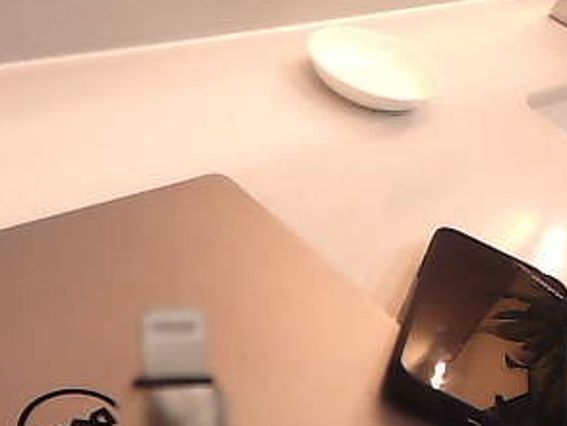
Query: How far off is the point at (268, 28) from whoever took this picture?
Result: 27.2 in
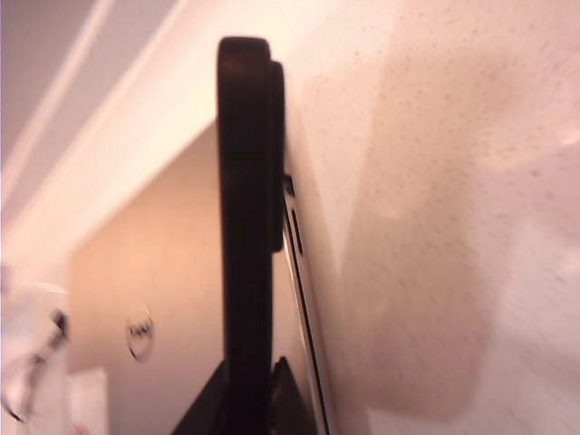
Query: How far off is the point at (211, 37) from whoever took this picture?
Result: 12.7 in
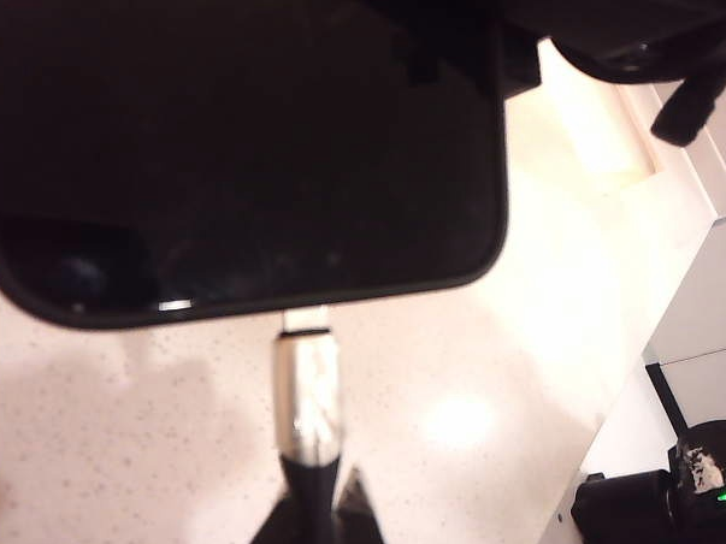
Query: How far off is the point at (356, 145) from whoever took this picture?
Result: 3.4 in
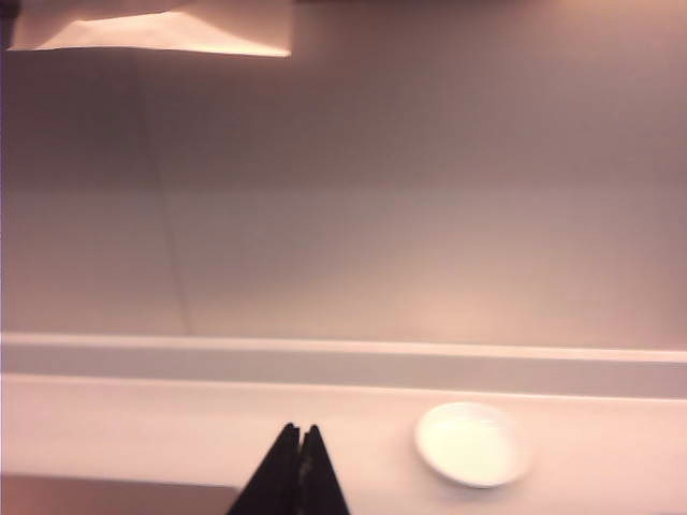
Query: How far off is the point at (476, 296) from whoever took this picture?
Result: 20.6 in
